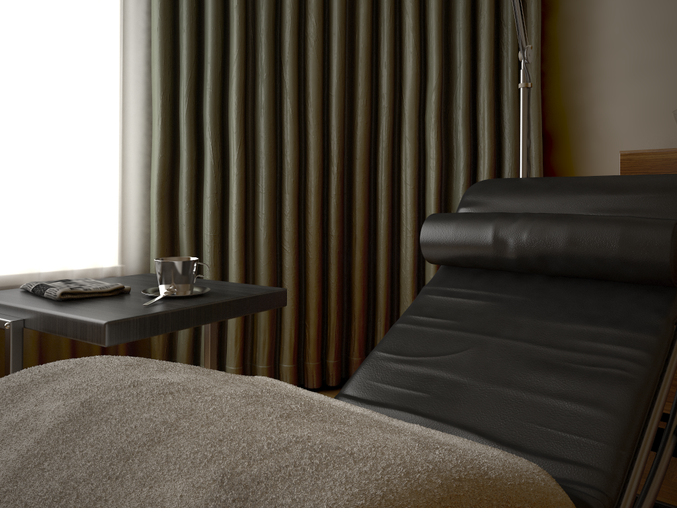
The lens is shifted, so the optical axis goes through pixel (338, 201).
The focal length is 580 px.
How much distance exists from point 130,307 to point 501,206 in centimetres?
91

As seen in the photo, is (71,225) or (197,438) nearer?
(197,438)

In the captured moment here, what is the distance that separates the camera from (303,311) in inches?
90.0

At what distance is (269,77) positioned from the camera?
2.19 meters

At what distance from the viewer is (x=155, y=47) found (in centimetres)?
220

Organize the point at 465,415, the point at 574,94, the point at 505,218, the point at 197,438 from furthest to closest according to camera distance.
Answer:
the point at 574,94 > the point at 505,218 > the point at 465,415 > the point at 197,438

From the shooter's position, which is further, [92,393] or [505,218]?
[505,218]

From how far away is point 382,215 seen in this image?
7.54 feet

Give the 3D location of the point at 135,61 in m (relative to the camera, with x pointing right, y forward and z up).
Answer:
(-0.78, 2.23, 0.54)

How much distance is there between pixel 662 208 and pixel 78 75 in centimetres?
189

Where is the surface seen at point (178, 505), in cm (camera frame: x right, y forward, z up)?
(-12, 44, -23)

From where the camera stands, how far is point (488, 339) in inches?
47.2

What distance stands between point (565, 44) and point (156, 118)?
65.8 inches

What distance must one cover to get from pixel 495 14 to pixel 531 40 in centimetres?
19

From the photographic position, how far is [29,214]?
1.95 metres

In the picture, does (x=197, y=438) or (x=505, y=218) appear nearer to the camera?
(x=197, y=438)

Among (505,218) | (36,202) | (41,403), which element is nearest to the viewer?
(41,403)

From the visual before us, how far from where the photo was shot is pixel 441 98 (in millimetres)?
2269

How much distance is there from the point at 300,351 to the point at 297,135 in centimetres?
84

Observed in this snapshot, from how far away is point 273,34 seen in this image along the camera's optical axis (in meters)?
2.21

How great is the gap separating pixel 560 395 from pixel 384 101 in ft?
4.86

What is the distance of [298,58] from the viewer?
2252 millimetres

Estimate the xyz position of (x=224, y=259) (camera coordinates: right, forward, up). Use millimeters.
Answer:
(-437, 2240, -223)
